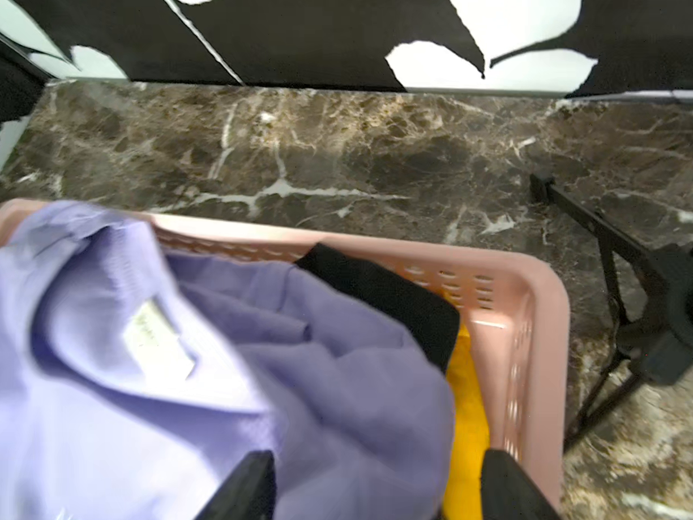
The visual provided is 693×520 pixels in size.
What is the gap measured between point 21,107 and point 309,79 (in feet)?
1.20

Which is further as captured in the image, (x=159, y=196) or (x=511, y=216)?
(x=159, y=196)

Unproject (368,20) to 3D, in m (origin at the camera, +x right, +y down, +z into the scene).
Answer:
(0.016, -0.157, 0.261)

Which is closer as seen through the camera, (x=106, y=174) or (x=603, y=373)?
(x=603, y=373)

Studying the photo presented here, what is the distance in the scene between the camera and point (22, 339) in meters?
0.18

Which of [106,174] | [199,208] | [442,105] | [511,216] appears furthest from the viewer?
[106,174]

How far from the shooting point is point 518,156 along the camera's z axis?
23.7cm

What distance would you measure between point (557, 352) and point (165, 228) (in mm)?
197

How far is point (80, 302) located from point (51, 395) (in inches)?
1.53

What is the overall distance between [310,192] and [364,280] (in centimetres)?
13.6

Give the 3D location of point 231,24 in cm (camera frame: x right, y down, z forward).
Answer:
(-9.0, -17.5, 30.3)

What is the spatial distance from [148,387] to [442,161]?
206mm

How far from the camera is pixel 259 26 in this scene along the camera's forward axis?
0.968 ft

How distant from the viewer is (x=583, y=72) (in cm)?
23.0

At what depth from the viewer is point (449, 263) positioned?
0.502 ft

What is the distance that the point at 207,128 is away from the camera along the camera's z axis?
0.35 meters

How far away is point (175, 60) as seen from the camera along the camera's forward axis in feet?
1.20

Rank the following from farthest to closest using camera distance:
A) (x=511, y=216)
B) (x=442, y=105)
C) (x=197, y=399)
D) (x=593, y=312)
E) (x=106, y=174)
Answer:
1. (x=106, y=174)
2. (x=442, y=105)
3. (x=511, y=216)
4. (x=593, y=312)
5. (x=197, y=399)

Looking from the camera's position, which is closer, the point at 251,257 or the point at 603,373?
the point at 603,373

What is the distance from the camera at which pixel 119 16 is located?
338 millimetres

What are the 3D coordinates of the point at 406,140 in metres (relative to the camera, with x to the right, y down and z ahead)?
(0.044, -0.081, 0.271)

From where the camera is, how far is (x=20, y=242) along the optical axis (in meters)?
0.21
